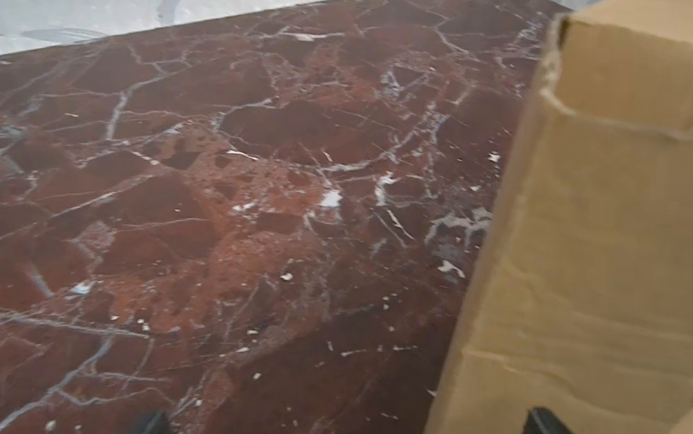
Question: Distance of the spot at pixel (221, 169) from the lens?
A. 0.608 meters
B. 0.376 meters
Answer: B.

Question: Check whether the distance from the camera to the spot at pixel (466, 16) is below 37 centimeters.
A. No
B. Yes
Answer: A.

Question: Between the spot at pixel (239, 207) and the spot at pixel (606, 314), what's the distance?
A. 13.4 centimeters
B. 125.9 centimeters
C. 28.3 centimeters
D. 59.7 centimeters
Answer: C.

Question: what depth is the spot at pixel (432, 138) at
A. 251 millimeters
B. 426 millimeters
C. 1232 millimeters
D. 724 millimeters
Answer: B.

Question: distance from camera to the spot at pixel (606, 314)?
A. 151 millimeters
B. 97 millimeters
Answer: B.

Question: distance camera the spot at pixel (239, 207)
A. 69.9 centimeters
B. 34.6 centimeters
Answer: B.

